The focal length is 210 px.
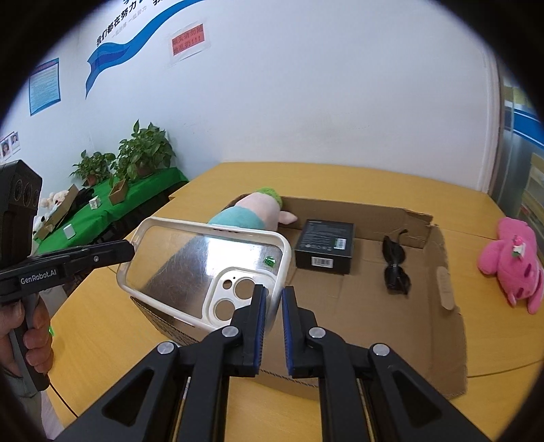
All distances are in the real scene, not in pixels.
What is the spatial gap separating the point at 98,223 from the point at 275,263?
1037 millimetres

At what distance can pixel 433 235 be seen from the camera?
32.9cm

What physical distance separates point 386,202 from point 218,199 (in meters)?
0.538

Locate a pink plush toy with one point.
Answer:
(513, 262)

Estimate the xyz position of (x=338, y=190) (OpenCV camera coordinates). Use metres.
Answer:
(0.211, -0.142, 0.642)

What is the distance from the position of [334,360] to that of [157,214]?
2.461 feet

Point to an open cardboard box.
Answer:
[448, 306]

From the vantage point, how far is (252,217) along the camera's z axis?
1.224ft

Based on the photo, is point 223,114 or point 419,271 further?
point 223,114

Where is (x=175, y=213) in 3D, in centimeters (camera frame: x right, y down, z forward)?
(-32.8, -7.4, 64.8)

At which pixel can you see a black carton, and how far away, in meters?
[324, 250], 0.349 meters

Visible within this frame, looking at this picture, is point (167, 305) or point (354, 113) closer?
point (167, 305)

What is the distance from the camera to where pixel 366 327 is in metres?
0.267

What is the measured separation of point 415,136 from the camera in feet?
2.080

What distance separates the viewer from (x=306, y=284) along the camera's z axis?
0.352m

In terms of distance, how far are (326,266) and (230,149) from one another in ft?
2.848

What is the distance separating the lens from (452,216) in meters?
0.466

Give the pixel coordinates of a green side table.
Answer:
(112, 204)

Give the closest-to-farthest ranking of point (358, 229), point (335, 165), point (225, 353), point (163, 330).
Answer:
point (225, 353) → point (163, 330) → point (358, 229) → point (335, 165)

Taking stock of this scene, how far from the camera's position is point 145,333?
0.975ft

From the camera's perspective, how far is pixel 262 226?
0.385 m
